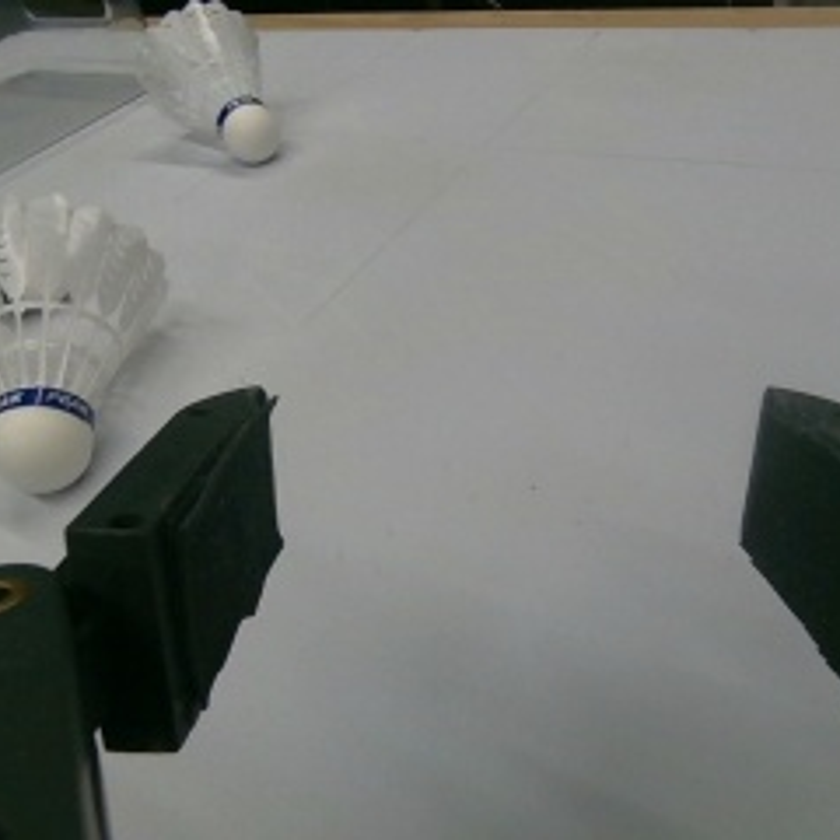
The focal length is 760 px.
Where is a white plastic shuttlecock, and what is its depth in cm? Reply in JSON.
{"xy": [201, 43], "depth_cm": 34.6}
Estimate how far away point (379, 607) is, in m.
0.164
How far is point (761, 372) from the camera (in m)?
0.202
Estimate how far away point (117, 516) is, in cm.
7.1
